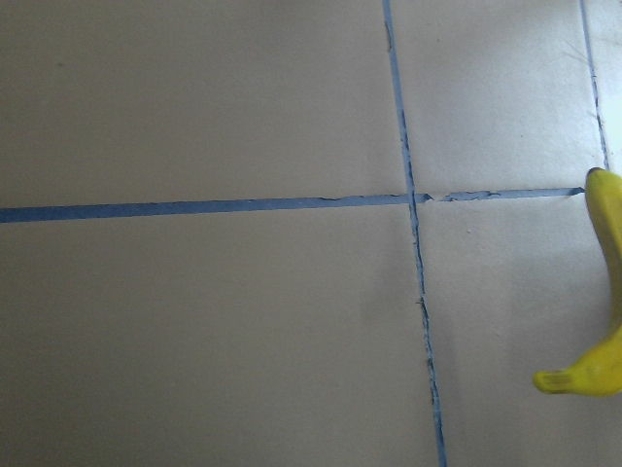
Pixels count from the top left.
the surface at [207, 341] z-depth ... 36.1 centimeters
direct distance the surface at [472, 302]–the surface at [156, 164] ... 36.5 centimeters
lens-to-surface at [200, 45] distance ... 38.7 centimeters
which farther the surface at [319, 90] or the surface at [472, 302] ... the surface at [472, 302]
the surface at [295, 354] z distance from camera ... 39.8 centimeters
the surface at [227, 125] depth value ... 39.1 centimeters
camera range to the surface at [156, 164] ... 35.8 centimeters
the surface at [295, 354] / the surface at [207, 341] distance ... 8.1 centimeters
